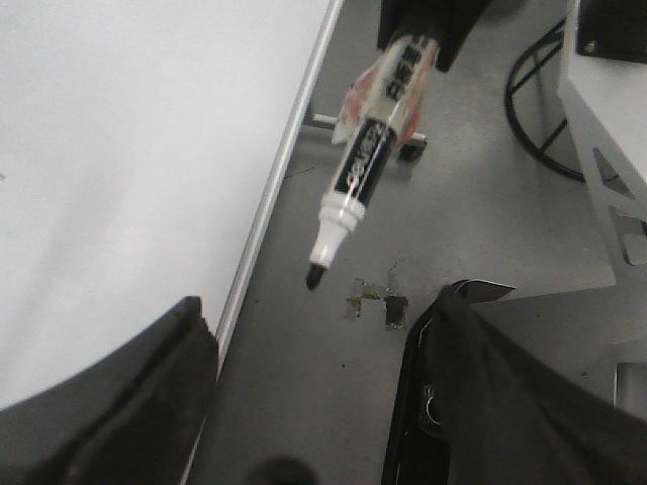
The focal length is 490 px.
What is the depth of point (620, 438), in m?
0.065
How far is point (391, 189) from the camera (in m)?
1.226
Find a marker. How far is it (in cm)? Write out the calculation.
Pixel: (394, 93)
Edge pixels: (312, 289), (417, 36)
Size in the image = √((417 − 312)² + (289 − 36)²) = 274 px
Actual size ≈ 9.5 cm
Depth = focal length × actual size / size in the image = 490 × 9.5 / 274 = 17.0 cm
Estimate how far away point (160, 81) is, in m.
0.377
